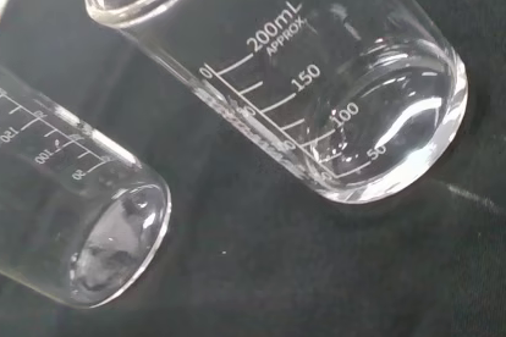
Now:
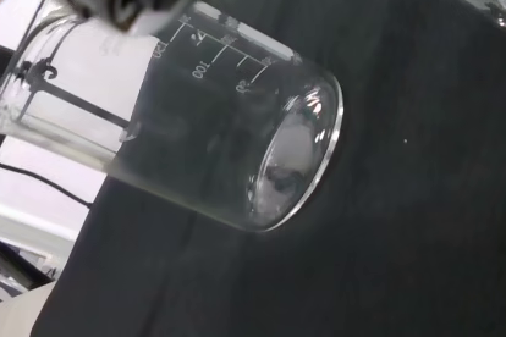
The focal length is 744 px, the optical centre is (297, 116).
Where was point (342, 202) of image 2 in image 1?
[164, 292]
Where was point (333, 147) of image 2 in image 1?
[159, 242]
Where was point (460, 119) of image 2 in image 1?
[269, 244]
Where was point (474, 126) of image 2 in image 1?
[280, 253]
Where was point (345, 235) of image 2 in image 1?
[165, 321]
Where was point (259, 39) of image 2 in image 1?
[106, 143]
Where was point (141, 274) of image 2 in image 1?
out of view
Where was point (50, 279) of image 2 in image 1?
out of view
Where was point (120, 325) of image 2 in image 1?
out of view
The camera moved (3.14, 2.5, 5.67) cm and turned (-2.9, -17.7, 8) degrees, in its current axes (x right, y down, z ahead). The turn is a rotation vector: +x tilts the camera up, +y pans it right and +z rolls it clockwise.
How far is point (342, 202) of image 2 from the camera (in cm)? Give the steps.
In image 1: (164, 292)
Lens distortion: small
With the camera's turn undone = (164, 292) rotated by (2.9, 17.7, -8) degrees = (418, 253)
Parallax in x = 418 - 342 = 76 px
Pixels from centre = 418 - 297 = 121 px
Depth = (focal length * move right - pixels from centre * move ahead) / parallax = (744 * 3.14 - 121 * 5.67) / 76 = (2336.16 - 686.07) / 76 = 1650.09 / 76 = 21.7 cm
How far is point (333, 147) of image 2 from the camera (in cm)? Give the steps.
In image 1: (159, 242)
Lens distortion: small
With the camera's turn undone = (159, 242) rotated by (2.9, 17.7, -8) degrees = (406, 204)
Parallax in x = 406 - 333 = 73 px
Pixels from centre = 406 - 297 = 109 px
Depth = (focal length * move right - pixels from centre * move ahead) / parallax = (744 * 3.14 - 109 * 5.67) / 73 = (2336.16 - 618.03) / 73 = 1718.13 / 73 = 23.5 cm
